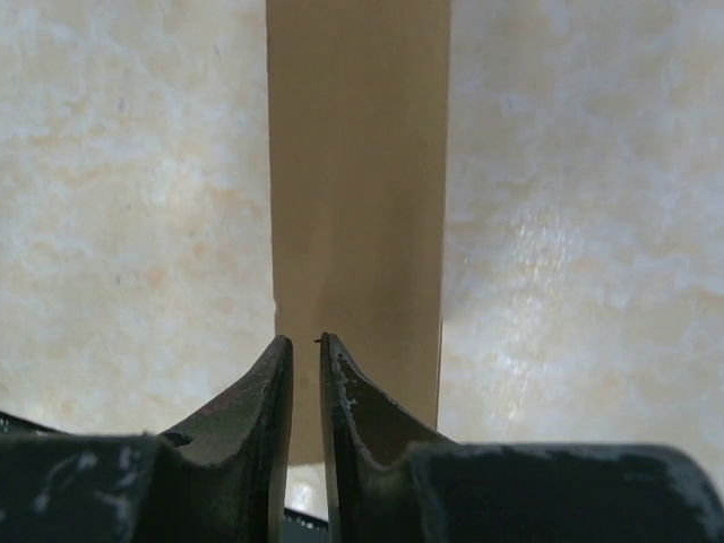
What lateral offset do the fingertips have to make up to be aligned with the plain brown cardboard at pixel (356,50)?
That's 0.6 inches to the right.
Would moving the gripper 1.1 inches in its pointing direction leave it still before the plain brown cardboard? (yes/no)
yes
